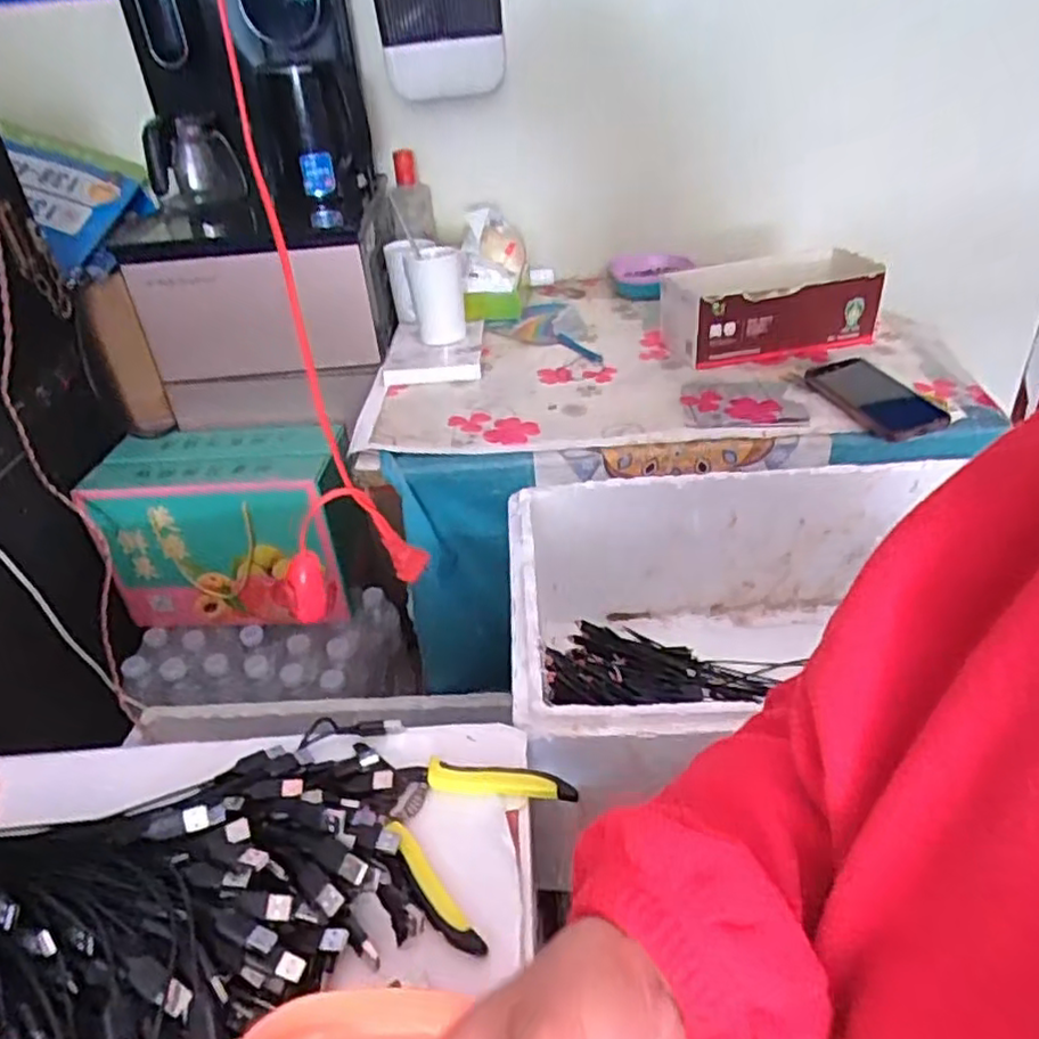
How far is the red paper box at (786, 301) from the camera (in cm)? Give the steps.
Edge pixels: (660, 321), (883, 291)
Physical span ≈ 30.2 cm
Apparent span = √((883 - 660)² + (321 - 291)²) = 225 px
Focal length ≈ 760 px
Distance from the camera = focal length × physical span / apparent span = 760 × 30.2 / 225 = 102.0 cm
